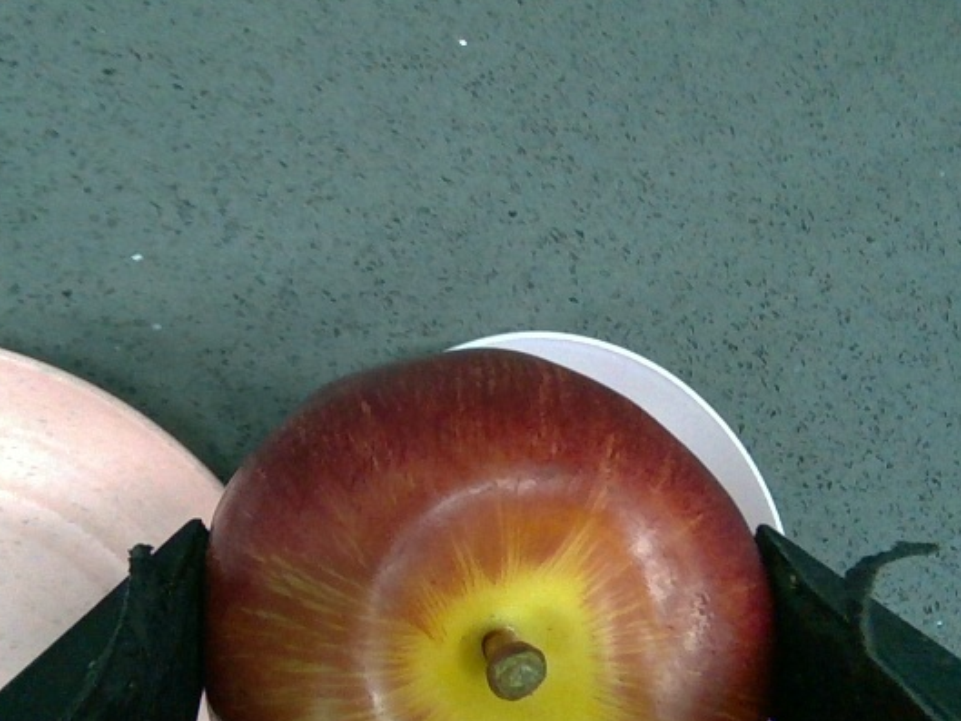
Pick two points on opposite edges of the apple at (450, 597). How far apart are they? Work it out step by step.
Real span ≈ 6.7 cm
Edges: (206, 597), (769, 597)
Span in pixels = 769 - 206 = 563 px
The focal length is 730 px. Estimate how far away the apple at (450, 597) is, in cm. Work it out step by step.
Depth = focal length · real span / span in pixels = 730 · 6.7 / 563 = 8.7 cm
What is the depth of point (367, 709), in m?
0.077
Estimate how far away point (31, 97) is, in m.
0.227
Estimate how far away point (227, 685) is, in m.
0.083
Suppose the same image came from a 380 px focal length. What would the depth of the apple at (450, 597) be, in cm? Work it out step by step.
Depth = focal length · real span / span in pixels = 380 · 6.7 / 563 = 4.5 cm
